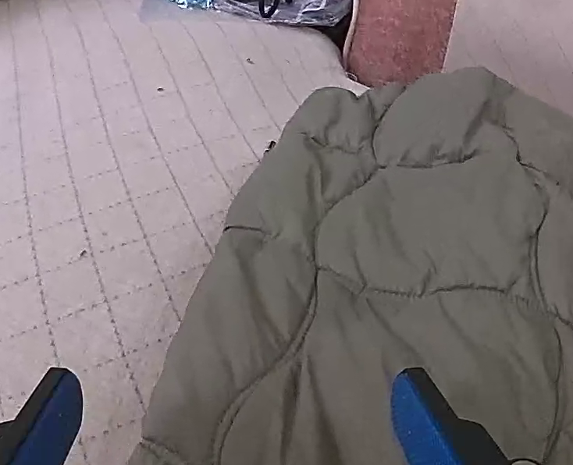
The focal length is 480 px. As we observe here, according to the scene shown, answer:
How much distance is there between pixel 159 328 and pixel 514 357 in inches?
7.09

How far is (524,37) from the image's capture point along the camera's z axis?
451 millimetres

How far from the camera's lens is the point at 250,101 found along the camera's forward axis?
42.0cm

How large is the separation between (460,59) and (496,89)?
230mm

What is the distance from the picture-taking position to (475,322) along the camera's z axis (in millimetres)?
186

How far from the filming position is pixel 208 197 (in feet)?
1.082

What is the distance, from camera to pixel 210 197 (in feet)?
1.084

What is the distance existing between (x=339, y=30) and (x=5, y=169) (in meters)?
0.422

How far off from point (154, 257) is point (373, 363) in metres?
0.161

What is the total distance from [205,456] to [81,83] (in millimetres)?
360

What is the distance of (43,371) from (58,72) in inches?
12.09

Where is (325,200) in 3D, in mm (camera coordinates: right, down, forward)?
(19, -15, 228)

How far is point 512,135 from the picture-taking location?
25.2 centimetres

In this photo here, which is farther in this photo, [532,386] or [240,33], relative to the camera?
[240,33]

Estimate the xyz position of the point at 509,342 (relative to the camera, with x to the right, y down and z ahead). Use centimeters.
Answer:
(9.2, 4.4, 17.8)

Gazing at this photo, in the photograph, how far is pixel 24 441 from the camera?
0.247 ft

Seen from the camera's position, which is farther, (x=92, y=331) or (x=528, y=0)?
(x=528, y=0)

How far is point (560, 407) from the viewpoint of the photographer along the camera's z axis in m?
0.156

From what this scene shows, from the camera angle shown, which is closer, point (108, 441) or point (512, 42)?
point (108, 441)

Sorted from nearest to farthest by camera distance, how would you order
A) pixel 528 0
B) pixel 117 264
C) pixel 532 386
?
pixel 532 386 → pixel 117 264 → pixel 528 0

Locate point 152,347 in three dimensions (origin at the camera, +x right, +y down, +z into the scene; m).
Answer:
(-0.071, 0.062, 0.243)

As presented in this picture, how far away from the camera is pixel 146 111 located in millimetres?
382

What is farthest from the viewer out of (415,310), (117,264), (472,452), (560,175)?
(117,264)
